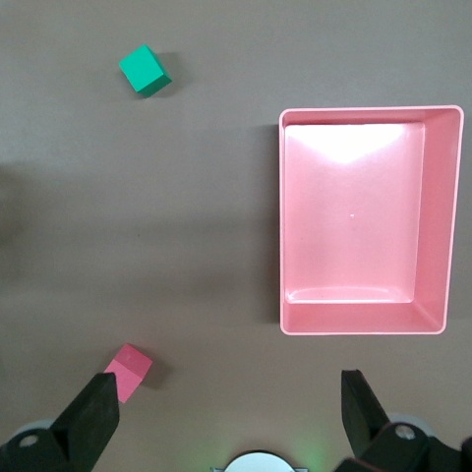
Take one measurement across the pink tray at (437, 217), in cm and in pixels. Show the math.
Actual size ≈ 32.5 cm
Edges: (371, 108), (372, 334)
Size in pixels = √((372 − 371)² + (334 − 108)²) = 226 px
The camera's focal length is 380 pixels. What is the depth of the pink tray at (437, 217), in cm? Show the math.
Depth = focal length × actual size ÷ size in pixels = 380 × 32.5 ÷ 226 = 54.6 cm
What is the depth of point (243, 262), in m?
0.648
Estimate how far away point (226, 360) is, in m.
0.688
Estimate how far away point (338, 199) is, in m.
0.617
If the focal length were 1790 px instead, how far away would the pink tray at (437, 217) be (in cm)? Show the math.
Depth = focal length × actual size ÷ size in pixels = 1790 × 32.5 ÷ 226 = 257.4 cm
